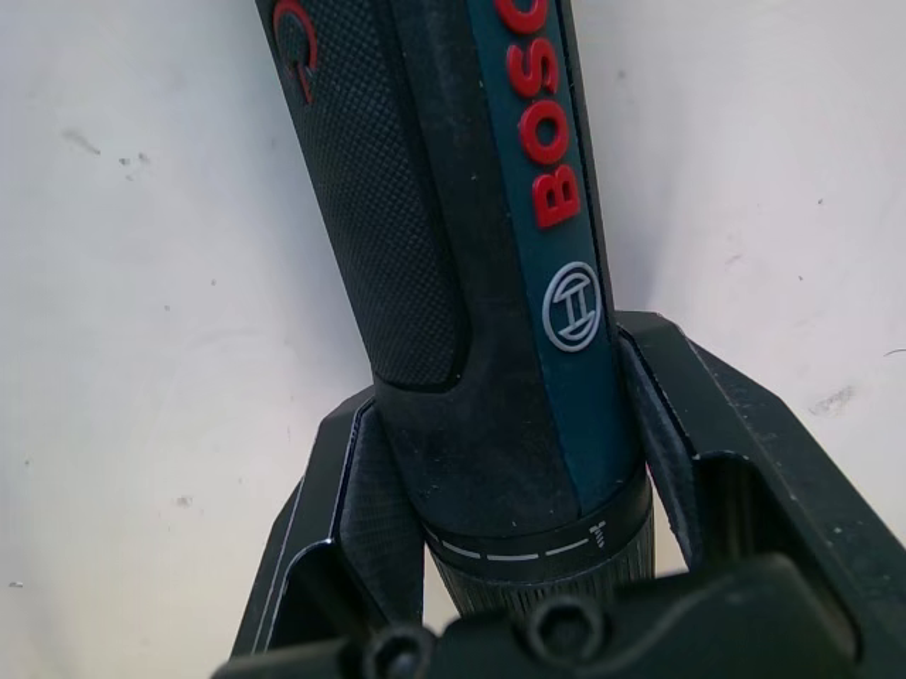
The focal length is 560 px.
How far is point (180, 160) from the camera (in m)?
0.086
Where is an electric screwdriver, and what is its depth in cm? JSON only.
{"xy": [439, 109], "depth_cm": 5.9}
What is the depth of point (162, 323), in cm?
9.9
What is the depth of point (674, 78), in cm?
8.7
